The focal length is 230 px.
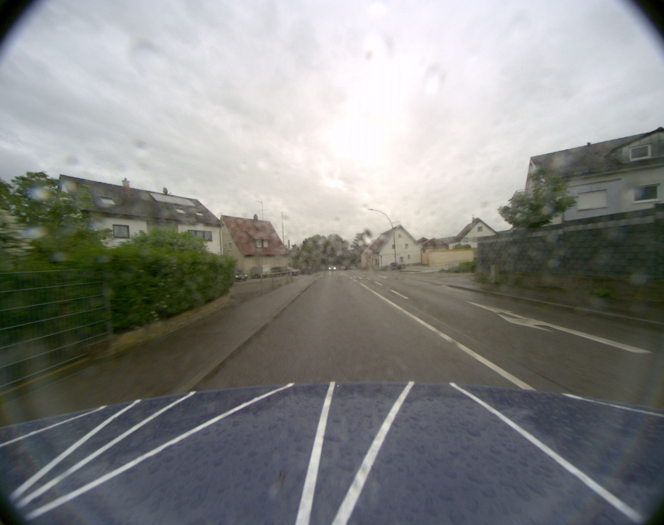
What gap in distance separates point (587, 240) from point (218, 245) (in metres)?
32.1

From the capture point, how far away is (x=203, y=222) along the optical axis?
2799 cm

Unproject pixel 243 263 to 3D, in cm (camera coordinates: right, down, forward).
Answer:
(-1272, -18, 3310)

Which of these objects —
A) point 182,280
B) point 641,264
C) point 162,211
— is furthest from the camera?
point 162,211

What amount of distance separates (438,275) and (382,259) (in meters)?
30.8

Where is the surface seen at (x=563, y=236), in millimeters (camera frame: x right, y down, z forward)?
(8753, -1092, 8845)

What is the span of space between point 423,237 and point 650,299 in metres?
57.7

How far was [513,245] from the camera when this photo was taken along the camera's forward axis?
11391 mm

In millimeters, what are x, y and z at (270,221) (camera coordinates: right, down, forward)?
(-11433, -7969, 42503)

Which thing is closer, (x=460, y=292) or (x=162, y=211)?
(x=460, y=292)

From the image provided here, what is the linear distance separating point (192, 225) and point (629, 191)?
38386 mm

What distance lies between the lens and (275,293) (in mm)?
12508

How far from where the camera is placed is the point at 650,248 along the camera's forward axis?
253 inches

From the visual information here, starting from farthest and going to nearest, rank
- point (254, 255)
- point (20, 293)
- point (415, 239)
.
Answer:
point (415, 239)
point (254, 255)
point (20, 293)

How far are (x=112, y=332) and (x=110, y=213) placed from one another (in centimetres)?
2450

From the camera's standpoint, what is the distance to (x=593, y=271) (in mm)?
7929

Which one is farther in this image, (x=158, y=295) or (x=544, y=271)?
(x=544, y=271)

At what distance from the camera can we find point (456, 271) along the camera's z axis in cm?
2651

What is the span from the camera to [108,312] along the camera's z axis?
152 inches

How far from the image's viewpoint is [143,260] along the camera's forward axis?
423 centimetres

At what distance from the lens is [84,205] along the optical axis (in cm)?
1202

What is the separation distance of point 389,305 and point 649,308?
7010 mm

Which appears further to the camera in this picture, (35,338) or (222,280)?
(222,280)
